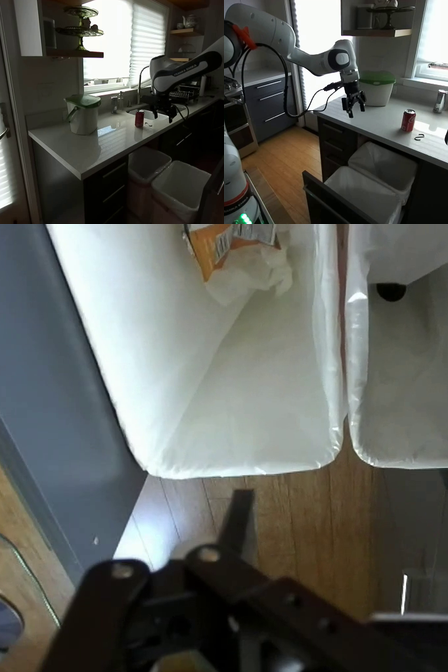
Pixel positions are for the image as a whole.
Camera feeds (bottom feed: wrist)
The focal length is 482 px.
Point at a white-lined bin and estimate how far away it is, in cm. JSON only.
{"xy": [247, 415], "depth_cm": 70.5}
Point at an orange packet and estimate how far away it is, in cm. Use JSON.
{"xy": [211, 250], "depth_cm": 82.9}
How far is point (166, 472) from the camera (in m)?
0.647
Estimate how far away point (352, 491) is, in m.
1.612
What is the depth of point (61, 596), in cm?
198.1
